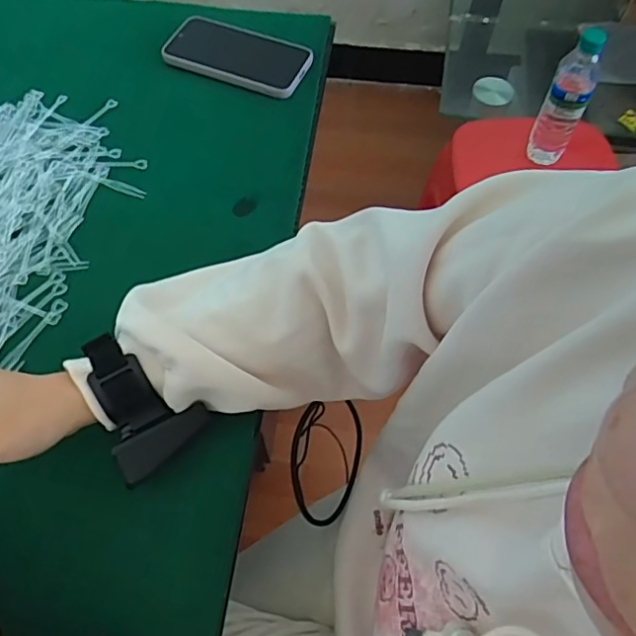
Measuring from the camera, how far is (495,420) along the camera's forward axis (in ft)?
0.980

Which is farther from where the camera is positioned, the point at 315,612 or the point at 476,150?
the point at 476,150

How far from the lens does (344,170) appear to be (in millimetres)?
1504

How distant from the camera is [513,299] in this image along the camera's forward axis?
29.5 centimetres

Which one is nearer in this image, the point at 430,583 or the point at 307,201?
the point at 430,583

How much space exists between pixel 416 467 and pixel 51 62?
0.562 m

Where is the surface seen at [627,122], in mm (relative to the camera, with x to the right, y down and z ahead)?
(553, -348, 1015)

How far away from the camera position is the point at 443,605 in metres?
0.316

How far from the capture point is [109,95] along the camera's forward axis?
609mm

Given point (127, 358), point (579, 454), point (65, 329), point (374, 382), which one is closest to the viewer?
point (579, 454)

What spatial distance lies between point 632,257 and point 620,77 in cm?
100.4

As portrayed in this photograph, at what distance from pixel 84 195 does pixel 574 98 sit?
69.9 centimetres

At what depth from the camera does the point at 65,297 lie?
19.31 inches

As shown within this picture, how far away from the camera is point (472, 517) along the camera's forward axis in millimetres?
284

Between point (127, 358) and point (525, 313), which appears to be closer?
point (525, 313)

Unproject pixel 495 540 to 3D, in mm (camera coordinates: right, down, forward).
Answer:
(83, 104, 265)

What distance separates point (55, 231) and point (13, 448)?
0.761ft

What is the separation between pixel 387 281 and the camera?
38.3 centimetres

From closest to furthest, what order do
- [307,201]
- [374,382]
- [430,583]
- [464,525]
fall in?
1. [464,525]
2. [430,583]
3. [374,382]
4. [307,201]

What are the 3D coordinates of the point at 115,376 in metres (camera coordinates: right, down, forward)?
(-0.135, 0.039, 0.379)

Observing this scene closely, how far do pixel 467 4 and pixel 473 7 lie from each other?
52 mm

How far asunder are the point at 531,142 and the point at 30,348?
33.50 inches

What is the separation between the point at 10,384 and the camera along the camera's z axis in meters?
0.368
